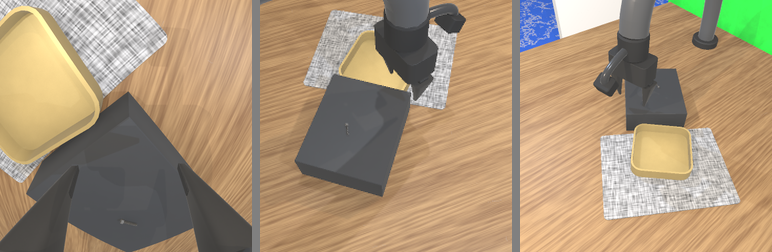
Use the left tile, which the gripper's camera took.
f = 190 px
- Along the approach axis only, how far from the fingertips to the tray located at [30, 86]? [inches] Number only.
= 3.4
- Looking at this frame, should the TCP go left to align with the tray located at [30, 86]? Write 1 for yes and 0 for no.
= 1
